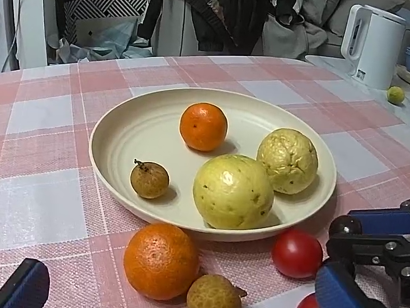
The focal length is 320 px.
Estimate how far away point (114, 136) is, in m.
0.275
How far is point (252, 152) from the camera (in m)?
0.285
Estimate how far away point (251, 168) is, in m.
0.187
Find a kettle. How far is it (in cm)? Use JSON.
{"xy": [371, 43], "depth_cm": 73.9}
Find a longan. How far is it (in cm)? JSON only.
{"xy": [149, 179], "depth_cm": 21.6}
